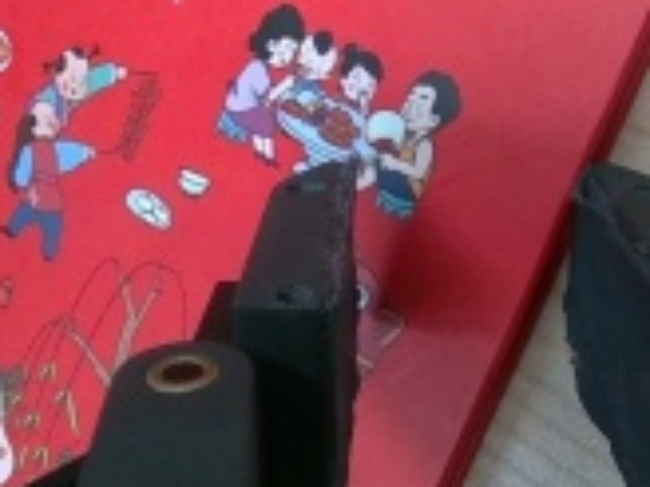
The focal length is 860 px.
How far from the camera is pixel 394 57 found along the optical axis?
105mm

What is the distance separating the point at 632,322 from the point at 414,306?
33 millimetres

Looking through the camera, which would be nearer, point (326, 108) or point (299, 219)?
point (299, 219)

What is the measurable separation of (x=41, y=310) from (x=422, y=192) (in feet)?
0.30

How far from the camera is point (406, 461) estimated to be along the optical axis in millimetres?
104

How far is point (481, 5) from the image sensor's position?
95 mm

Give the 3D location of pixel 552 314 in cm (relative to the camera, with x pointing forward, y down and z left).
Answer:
(9.8, 0.8, -2.6)

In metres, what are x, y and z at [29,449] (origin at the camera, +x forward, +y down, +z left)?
(0.170, 0.039, 0.055)

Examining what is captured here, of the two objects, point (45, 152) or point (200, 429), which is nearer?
point (200, 429)

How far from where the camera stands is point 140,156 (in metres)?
0.14

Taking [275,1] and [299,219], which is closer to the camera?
[299,219]

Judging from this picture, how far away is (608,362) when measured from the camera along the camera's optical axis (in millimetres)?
82

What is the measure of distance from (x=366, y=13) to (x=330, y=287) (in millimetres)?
48

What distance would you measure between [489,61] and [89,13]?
76 millimetres

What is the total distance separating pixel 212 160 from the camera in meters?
0.13

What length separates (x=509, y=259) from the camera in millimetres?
97

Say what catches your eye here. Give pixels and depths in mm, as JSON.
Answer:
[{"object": "book", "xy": [152, 5], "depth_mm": 137}]

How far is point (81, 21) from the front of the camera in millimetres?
142
